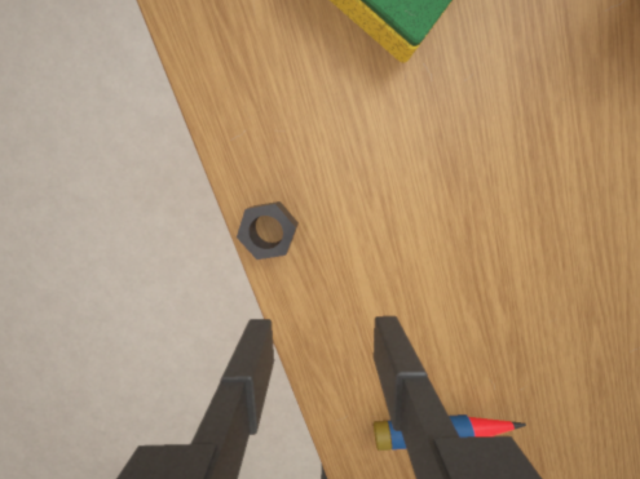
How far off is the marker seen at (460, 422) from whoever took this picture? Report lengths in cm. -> 20.4 centimeters
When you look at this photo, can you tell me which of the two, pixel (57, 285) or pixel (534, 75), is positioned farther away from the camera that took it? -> Pixel (57, 285)
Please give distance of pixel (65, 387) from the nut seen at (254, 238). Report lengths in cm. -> 184.4 centimeters
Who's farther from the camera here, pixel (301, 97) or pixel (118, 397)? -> Pixel (118, 397)
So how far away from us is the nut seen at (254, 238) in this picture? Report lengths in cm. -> 17.7 centimeters
